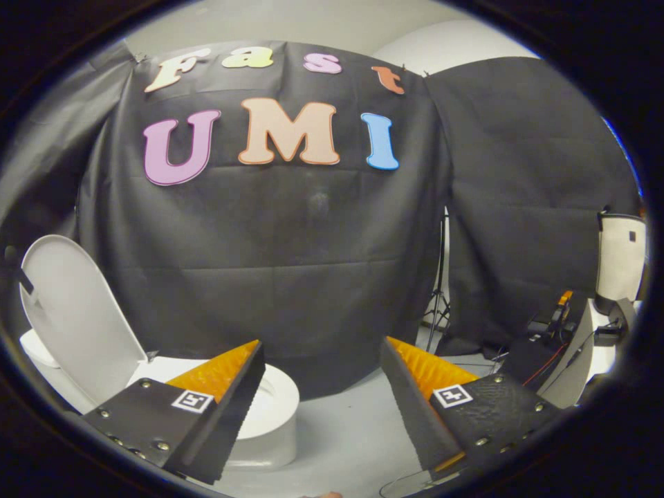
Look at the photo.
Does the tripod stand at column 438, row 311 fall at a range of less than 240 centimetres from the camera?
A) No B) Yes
B)
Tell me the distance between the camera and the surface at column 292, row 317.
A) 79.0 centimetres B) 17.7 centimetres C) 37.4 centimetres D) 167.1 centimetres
A)
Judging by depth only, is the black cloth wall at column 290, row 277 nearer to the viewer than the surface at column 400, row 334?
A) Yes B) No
A)
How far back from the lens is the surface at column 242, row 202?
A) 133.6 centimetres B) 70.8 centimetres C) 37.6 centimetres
B)
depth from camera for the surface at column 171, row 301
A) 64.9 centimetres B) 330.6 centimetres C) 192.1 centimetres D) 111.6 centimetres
A)
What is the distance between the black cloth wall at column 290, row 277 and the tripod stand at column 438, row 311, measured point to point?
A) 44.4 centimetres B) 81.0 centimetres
B)
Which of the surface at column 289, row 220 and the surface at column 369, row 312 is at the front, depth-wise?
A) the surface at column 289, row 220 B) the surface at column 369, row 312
A)
